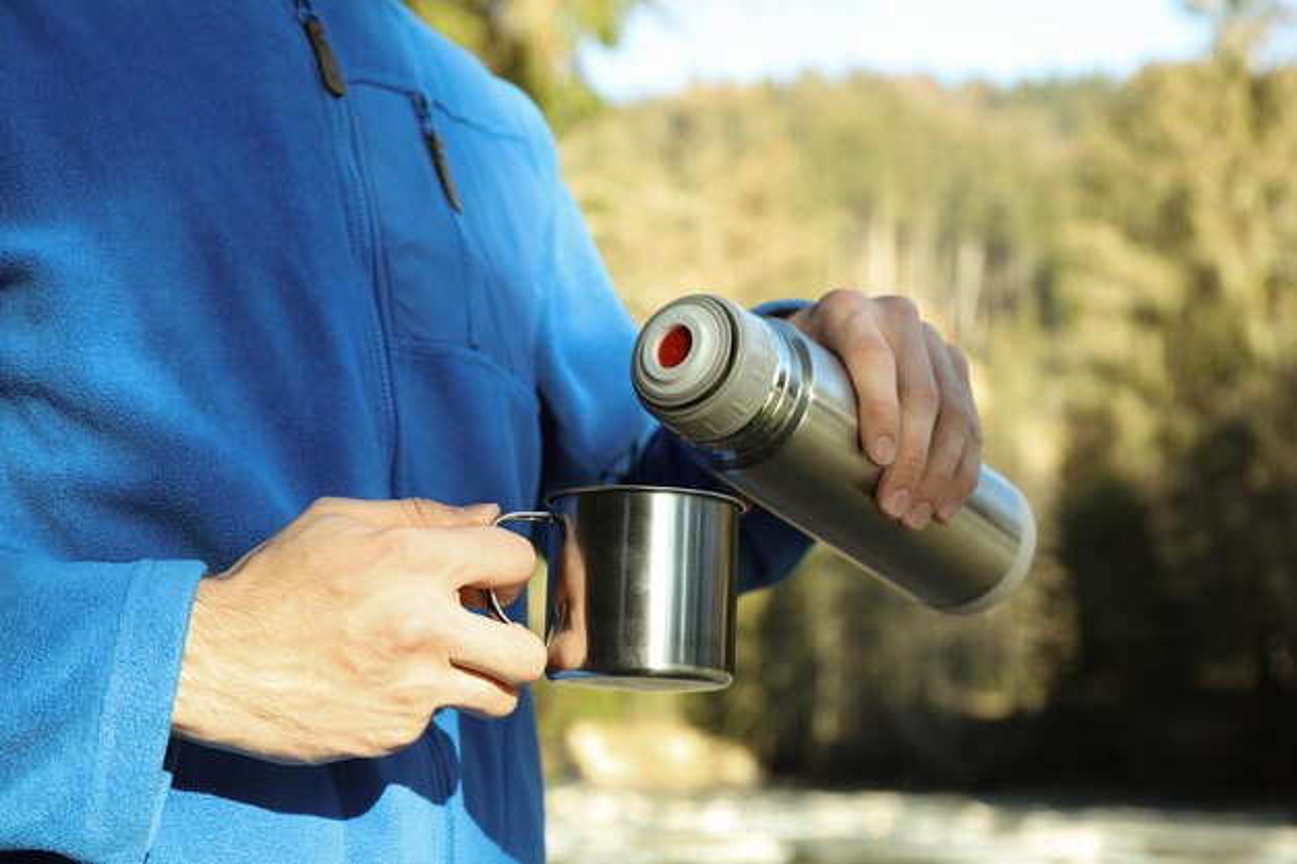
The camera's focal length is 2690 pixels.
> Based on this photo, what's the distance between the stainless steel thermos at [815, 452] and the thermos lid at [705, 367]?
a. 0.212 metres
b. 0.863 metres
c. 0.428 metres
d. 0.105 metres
d
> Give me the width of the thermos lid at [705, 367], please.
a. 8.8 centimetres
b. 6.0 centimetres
b
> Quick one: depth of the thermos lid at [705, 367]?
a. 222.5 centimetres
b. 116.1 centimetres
b
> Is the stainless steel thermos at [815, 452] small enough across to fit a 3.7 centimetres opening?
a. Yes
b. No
b
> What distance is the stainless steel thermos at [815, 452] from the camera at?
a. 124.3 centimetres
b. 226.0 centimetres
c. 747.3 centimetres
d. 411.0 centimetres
a
